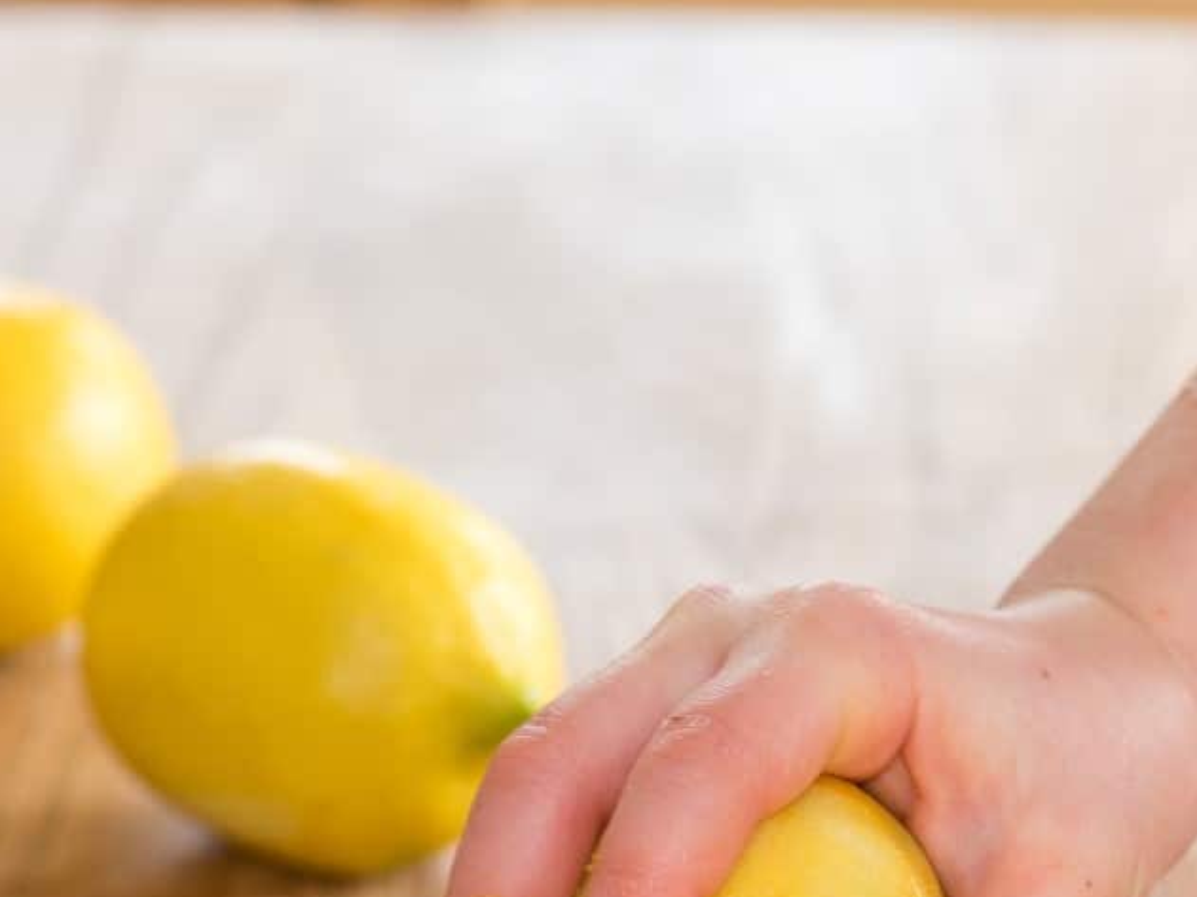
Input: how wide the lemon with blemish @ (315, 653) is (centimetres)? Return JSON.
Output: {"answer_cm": 6.8}
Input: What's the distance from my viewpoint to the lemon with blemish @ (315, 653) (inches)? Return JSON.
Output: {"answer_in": 36.1}
